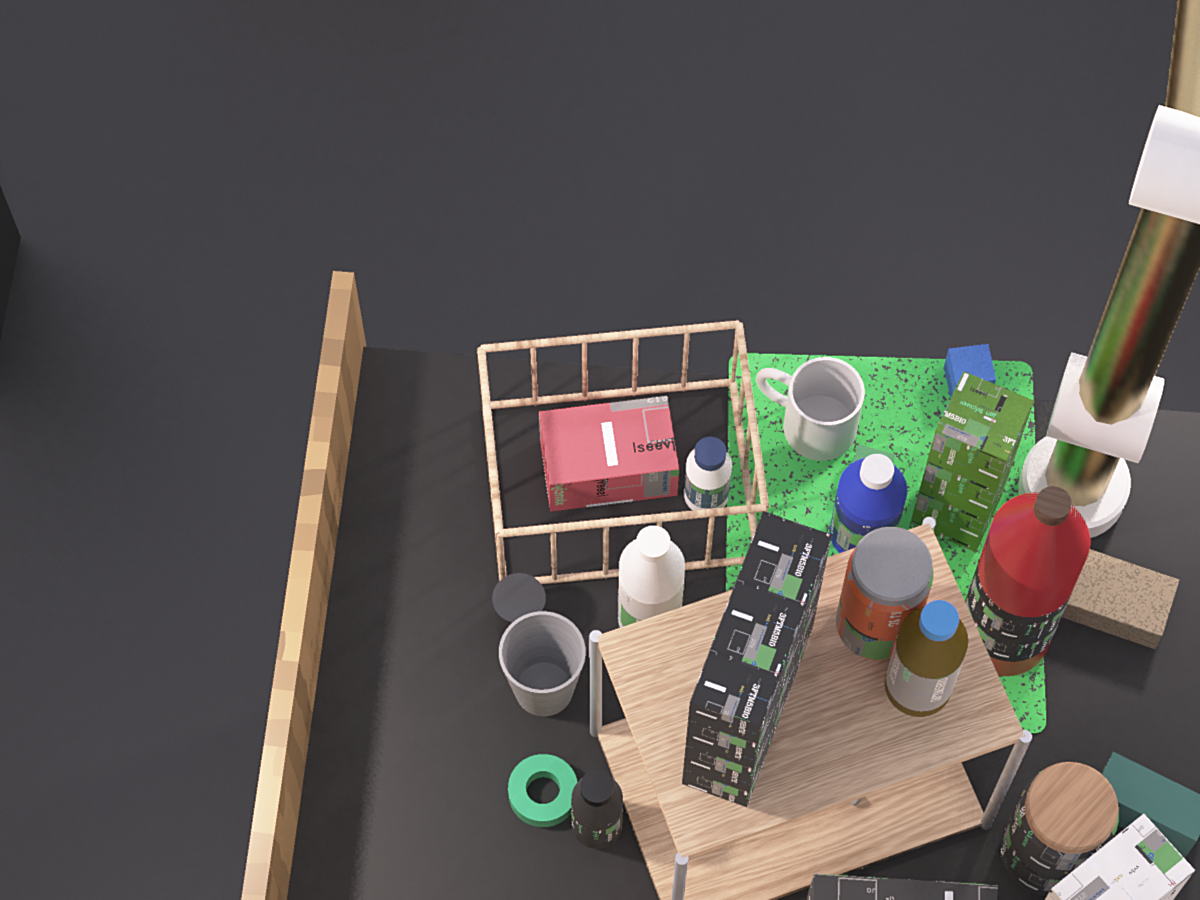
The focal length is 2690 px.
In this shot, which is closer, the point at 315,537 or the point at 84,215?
the point at 315,537

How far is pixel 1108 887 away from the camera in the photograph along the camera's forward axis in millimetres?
2284

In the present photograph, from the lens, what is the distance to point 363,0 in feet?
13.017

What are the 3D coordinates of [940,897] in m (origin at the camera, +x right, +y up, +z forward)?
(0.300, -0.394, 2.366)

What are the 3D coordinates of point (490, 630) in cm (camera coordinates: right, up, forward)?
(-10.4, -17.2, 256.0)

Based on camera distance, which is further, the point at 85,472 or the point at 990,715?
the point at 85,472

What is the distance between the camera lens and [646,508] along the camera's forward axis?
261.3cm

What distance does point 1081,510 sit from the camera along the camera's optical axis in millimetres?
2572

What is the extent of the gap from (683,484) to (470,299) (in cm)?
119.2

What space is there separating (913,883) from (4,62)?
7.051 feet

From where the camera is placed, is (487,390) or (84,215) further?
(84,215)

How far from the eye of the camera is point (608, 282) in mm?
3771

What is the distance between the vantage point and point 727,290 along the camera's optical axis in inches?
148.28

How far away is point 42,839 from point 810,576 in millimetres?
1656

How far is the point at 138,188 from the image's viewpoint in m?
3.833

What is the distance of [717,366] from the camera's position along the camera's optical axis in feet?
12.193

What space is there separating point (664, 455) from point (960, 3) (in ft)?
5.325

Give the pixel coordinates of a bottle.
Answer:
[867, 500]
